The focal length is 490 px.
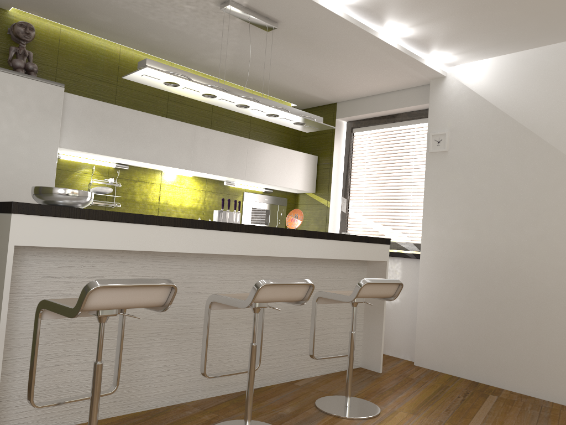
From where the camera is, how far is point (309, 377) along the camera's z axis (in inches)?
151

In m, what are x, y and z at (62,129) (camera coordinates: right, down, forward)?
(-1.70, -0.64, 3.76)

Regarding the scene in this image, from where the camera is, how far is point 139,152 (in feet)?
13.8

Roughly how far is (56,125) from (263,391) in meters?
2.43

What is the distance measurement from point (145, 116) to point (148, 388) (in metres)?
2.34

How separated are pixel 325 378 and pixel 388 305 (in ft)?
4.32

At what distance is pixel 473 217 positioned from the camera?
13.8 feet

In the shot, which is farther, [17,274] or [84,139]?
[84,139]

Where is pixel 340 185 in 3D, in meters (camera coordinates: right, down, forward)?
(0.67, -0.31, 5.69)

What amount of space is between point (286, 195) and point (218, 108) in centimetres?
134

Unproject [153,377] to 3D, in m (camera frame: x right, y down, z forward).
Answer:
(-0.76, 0.97, 2.90)

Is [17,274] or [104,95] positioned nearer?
[17,274]

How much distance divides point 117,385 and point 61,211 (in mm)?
860

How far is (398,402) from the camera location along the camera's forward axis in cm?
338

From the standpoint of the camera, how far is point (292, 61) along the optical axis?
4439 mm

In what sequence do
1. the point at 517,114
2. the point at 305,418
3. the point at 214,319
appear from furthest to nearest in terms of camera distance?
1. the point at 517,114
2. the point at 214,319
3. the point at 305,418

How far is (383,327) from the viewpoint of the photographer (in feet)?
13.6

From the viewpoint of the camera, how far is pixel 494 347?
157 inches

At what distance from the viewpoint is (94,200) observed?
4.28 metres

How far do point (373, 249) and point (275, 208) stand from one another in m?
1.92

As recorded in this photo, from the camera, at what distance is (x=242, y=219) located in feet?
17.7

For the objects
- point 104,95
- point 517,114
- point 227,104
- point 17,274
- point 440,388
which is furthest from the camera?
point 104,95

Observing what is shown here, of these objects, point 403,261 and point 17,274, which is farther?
point 403,261
